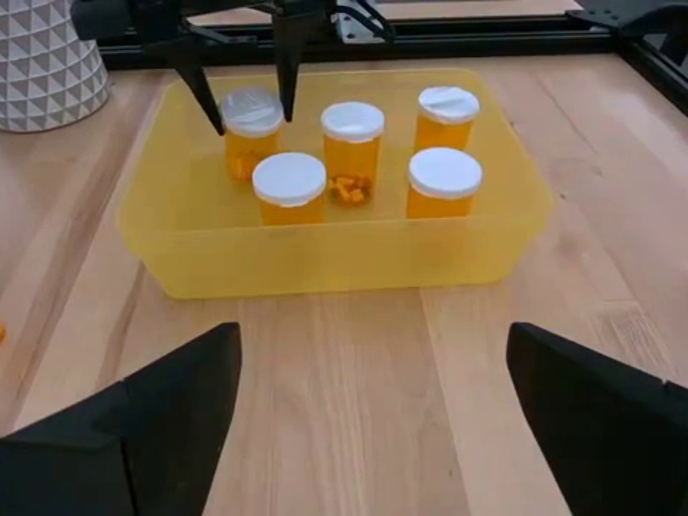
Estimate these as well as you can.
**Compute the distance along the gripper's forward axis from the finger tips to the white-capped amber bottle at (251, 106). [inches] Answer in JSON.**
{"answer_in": 10.3}

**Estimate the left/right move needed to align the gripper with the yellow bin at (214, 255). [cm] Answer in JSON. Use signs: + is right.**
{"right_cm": -7.7}

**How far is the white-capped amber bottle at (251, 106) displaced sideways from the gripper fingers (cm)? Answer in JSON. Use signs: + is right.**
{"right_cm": -6.8}

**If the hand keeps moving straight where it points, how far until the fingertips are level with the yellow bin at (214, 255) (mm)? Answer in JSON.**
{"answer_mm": 155}

